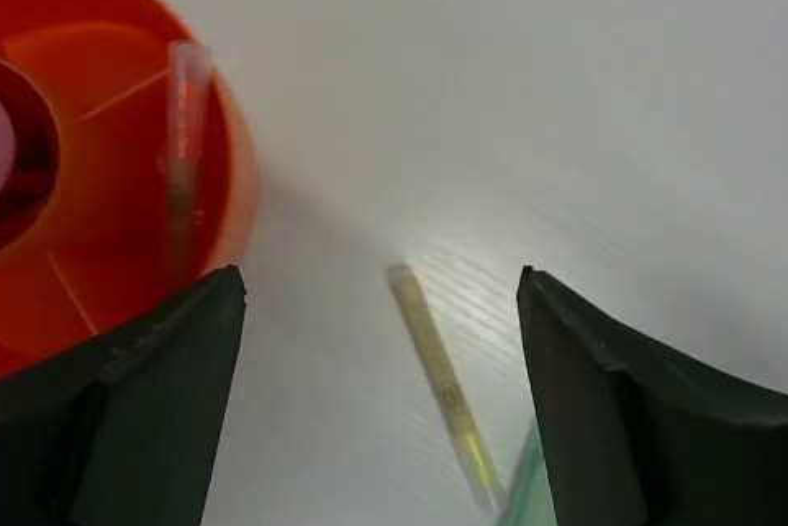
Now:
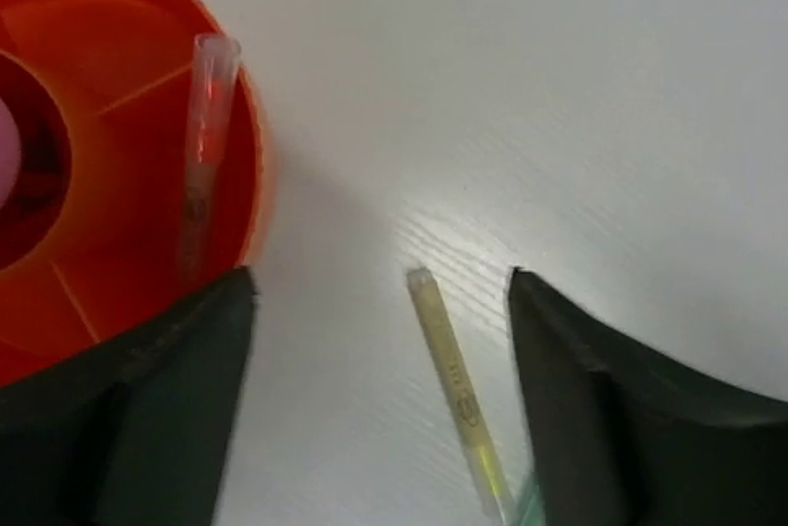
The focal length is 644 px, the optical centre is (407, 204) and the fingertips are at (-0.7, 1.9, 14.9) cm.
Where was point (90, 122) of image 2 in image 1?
[79, 122]
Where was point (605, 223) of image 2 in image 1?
[589, 225]
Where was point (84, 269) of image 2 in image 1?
[76, 261]
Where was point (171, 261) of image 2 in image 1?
[159, 261]
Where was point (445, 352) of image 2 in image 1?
[427, 344]
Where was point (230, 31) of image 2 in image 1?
[204, 42]
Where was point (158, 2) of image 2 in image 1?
[143, 27]
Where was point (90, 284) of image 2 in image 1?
[81, 276]
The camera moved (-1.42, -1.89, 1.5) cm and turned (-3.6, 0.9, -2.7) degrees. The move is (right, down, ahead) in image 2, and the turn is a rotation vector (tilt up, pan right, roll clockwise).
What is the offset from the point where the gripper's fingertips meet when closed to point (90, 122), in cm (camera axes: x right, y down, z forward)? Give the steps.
Match in image 1: (79, 122)
Lens distortion: small
With the camera's turn undone = (79, 122) rotated by (3.6, -0.9, 2.7) degrees = (68, 64)
Shift in y = 64 - 122 = -58 px
Pixels from centre = 64 - 204 = -140 px
Depth = (focal length * move down - pixels from centre * move ahead) / shift = (644 * (-1.89) - (-140) * 1.5) / (-58) = (-1217.16 - (-210)) / (-58) = -1007.16 / (-58) = 17.4 cm
Right of the camera = (x - centre x) * depth / focal length = (90 - 407) * 17.4 / 644 = -8.6 cm
Down from the camera = (y - centre y) * depth / focal length = (122 - 204) * 17.4 / 644 = -2.2 cm
From the fingertips = (right, down, depth) - fingertips = (-8.6, -2.2, 17.4) - (-0.7, 1.9, 14.9) = (-7.9, -4.1, 2.5) cm
Would closing now pinch that exact spot? no
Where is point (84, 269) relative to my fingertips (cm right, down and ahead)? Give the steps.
Match in image 1: (76, 261)
Lens distortion: small
With the camera's turn undone = (76, 261) rotated by (3.6, -0.9, 2.7) degrees = (63, 205)
Shift in y = 205 - 269 = -64 px
Pixels from centre = 205 - 204 = 1 px
Depth = (focal length * move down - pixels from centre * move ahead) / shift = (644 * (-1.89) - 1 * 1.5) / (-64) = (-1217.16 - 1.5) / (-64) = -1218.66 / (-64) = 19.0 cm
Right of the camera = (x - centre x) * depth / focal length = (84 - 407) * 19.0 / 644 = -9.5 cm
Down from the camera = (y - centre y) * depth / focal length = (269 - 204) * 19.0 / 644 = 1.9 cm
From the fingertips = (right, down, depth) - fingertips = (-9.5, 1.9, 19.0) - (-0.7, 1.9, 14.9) = (-8.8, 0.0, 4.1) cm
Would closing now pinch that exact spot? no
